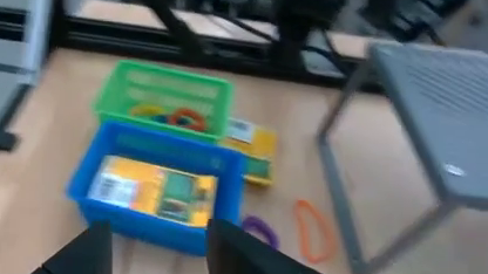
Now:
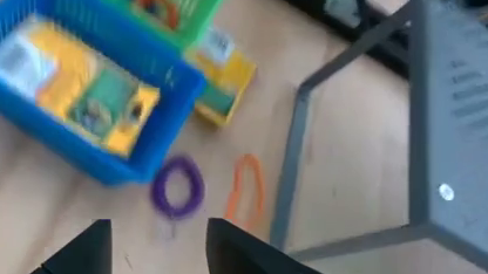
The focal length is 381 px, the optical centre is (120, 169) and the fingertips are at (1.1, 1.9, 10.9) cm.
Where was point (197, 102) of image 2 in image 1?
[244, 174]
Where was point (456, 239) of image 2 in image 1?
[486, 200]
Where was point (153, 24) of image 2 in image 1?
[188, 132]
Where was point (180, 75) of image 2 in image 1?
[225, 159]
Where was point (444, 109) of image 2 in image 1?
[425, 110]
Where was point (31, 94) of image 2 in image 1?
[127, 206]
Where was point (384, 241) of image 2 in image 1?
[431, 222]
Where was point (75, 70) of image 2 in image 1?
[150, 181]
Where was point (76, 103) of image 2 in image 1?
[159, 202]
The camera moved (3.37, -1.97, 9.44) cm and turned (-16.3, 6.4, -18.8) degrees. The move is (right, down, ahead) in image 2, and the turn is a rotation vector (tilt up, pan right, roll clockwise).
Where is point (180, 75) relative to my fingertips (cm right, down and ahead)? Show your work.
In image 1: (225, 159)
Lens distortion: small, but the shift is too small to rely on once the turn is undone
Depth ≈ 30.0 cm
Right of the camera = (x - centre x) × depth / focal length = (180 - 120) × 30.0 / 381 = 4.7 cm
Down from the camera = (y - centre y) × depth / focal length = (75 - 169) × 30.0 / 381 = -7.4 cm
From the fingertips = (right, down, depth) - fingertips = (4.7, -7.4, 30.0) - (1.1, 1.9, 10.9) = (3.6, -9.3, 19.1) cm
Would the fingertips close on that exact spot? no
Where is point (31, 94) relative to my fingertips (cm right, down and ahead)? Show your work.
In image 1: (127, 206)
Lens distortion: small
Without the rotation = (127, 206) rotated by (16.3, -6.4, 18.8) degrees = (90, 92)
Disparity in x = 90 - 31 = 59 px
Pixels from centre = 90 - 120 = -30 px
Depth = (focal length × move right - pixels from centre × move ahead) / disparity = (381 × 3.37 - (-30) × 9.44) / 59 = (1283.97 - (-283.2)) / 59 = 1567.17 / 59 = 26.6 cm
Right of the camera = (x - centre x) × depth / focal length = (31 - 120) × 26.6 / 381 = -6.2 cm
Down from the camera = (y - centre y) × depth / focal length = (94 - 169) × 26.6 / 381 = -5.2 cm
From the fingertips = (right, down, depth) - fingertips = (-6.2, -5.2, 26.6) - (1.1, 1.9, 10.9) = (-7.3, -7.1, 15.7) cm
Would the fingertips close on that exact spot? no
